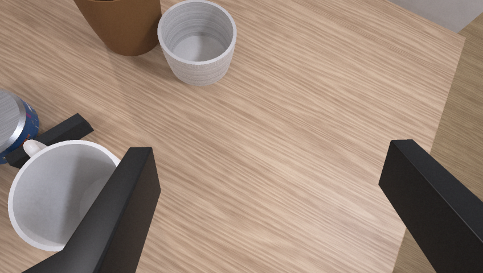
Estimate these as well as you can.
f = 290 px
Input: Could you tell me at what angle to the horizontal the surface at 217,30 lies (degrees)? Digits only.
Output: 83
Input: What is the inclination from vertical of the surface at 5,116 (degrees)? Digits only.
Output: 90
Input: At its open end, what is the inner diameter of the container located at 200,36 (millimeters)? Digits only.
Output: 85
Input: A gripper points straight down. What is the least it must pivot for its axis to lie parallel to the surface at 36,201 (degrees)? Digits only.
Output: 1
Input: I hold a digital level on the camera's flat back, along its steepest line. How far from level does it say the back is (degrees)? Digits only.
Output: 19
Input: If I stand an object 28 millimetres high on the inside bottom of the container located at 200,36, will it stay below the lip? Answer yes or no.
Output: Yes
